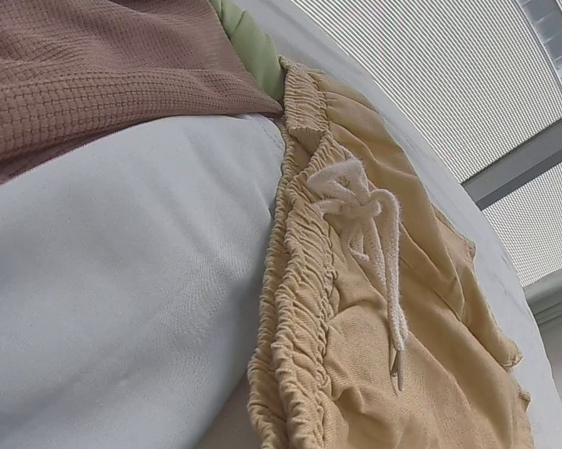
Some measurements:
Prompt: In this picture, how far from the camera is point column 189, row 204 in cm?
Response: 10.7

Prompt: please estimate depth for point column 489, row 88
Give it in cm.
Response: 114.9

Prompt: Find which of point column 172, row 80 and point column 433, row 181 lies farther from the camera.
Response: point column 433, row 181

Prompt: Please estimate how far point column 172, row 80 lies from point column 433, row 181. Give it in cm.
Response: 65.1

Prompt: Of point column 456, row 404 and point column 250, row 156, which sits deeper in the scene?
Response: point column 456, row 404

Prompt: Camera-to-point column 157, row 243 range in cm?
Response: 9.0

